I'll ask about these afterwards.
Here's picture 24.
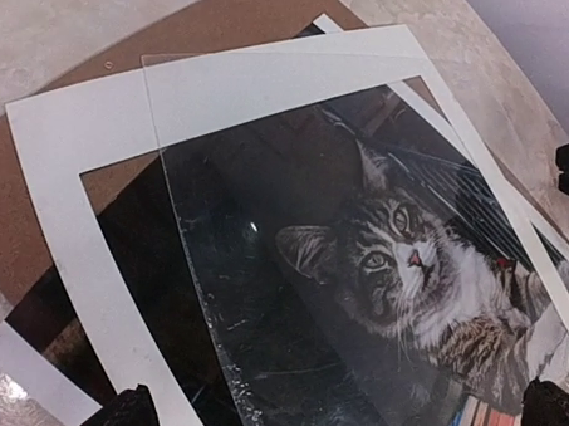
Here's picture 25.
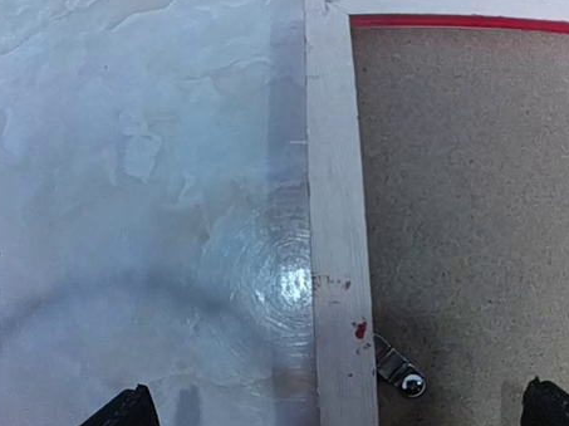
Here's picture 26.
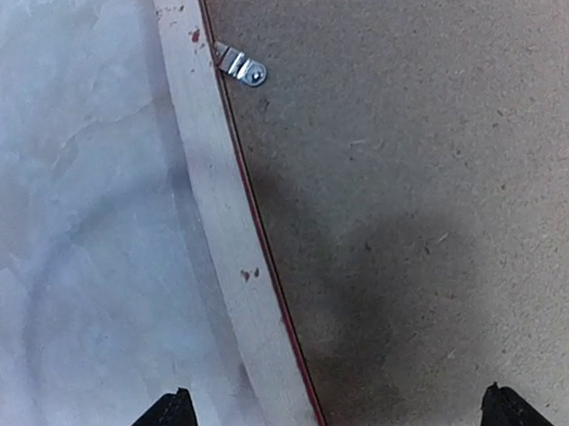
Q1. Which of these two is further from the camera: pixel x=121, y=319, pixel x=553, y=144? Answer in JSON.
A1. {"result": "pixel x=121, y=319"}

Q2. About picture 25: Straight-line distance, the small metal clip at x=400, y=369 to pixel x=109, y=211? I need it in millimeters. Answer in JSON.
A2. {"result_mm": 108}

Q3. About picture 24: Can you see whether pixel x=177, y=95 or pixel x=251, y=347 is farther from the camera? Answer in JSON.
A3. {"result": "pixel x=177, y=95"}

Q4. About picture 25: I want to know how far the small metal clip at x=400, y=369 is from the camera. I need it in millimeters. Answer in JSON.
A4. {"result_mm": 116}

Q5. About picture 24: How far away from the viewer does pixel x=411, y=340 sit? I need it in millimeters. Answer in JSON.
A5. {"result_mm": 232}

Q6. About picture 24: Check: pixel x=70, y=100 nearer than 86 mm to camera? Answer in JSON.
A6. {"result": false}

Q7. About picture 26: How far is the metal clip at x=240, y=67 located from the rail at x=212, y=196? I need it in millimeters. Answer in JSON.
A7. {"result_mm": 43}

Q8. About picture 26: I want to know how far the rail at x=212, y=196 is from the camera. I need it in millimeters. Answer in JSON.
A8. {"result_mm": 127}

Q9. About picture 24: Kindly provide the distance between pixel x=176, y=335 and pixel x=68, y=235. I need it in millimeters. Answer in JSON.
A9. {"result_mm": 64}

